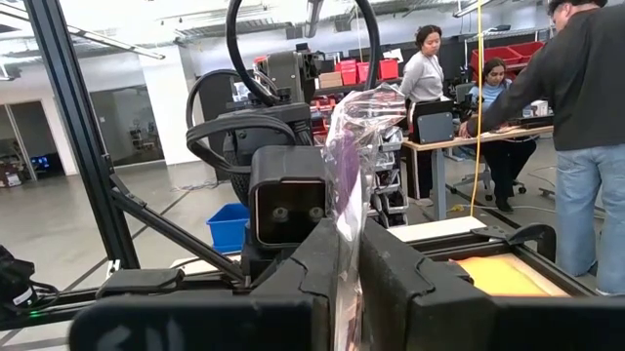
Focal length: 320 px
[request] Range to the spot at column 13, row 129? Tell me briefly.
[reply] Somewhere near 4.87 meters.
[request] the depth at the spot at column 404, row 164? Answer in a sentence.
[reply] The depth is 2.32 meters.
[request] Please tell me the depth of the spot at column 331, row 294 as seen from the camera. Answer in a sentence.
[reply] That's 0.06 meters.
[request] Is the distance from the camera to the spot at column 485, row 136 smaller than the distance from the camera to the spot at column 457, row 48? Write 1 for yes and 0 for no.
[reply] 1
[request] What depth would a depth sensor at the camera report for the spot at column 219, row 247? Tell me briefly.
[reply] Roughly 2.30 meters.
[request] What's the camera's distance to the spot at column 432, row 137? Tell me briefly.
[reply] Looks like 2.09 meters.
